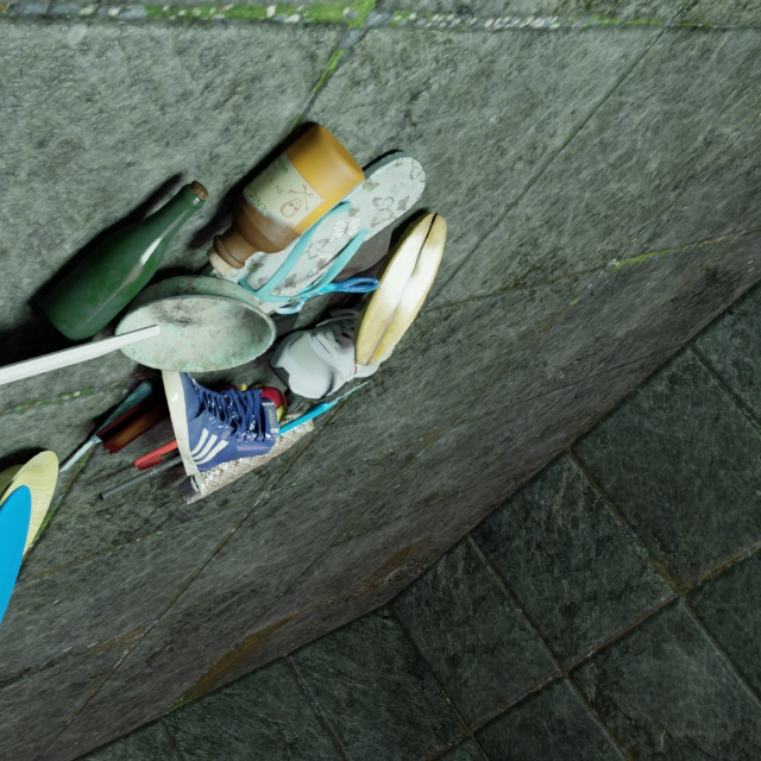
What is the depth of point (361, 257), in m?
1.181
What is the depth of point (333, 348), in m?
1.302
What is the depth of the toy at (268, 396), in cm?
137.8
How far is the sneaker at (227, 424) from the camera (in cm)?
124.4
